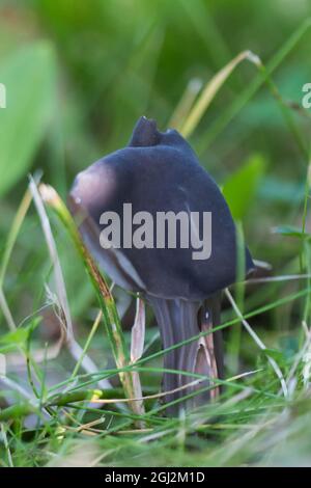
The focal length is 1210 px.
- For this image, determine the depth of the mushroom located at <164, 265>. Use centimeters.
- 25.4 cm
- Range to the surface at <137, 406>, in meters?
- 0.270 m
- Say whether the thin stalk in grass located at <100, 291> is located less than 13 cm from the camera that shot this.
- No
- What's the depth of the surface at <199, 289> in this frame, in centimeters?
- 25.5 cm
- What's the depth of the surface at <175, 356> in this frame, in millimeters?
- 268 mm
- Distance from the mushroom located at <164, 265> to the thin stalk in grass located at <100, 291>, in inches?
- 0.9 in
